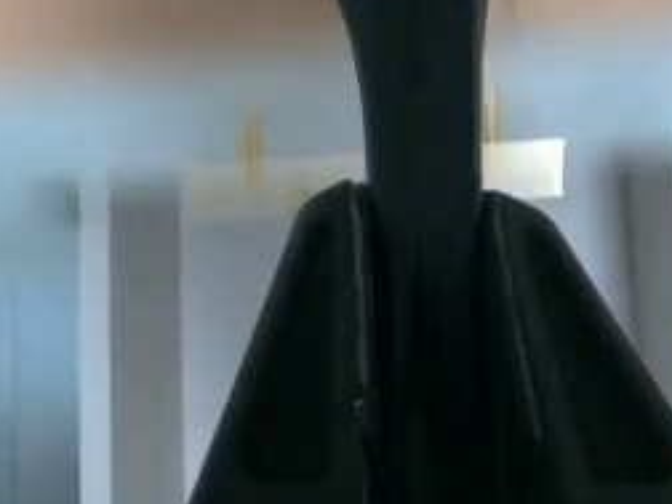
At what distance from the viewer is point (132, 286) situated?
1.752ft

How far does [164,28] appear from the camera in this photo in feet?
0.77

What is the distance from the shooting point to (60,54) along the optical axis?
0.24m

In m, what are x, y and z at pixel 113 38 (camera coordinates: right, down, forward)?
(-0.060, -0.057, 0.235)

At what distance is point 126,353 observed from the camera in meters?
0.52

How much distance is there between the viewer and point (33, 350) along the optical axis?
1075 mm

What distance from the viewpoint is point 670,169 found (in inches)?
19.86

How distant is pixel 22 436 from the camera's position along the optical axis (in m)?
1.07

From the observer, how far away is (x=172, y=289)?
611 mm

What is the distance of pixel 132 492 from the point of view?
0.52 meters
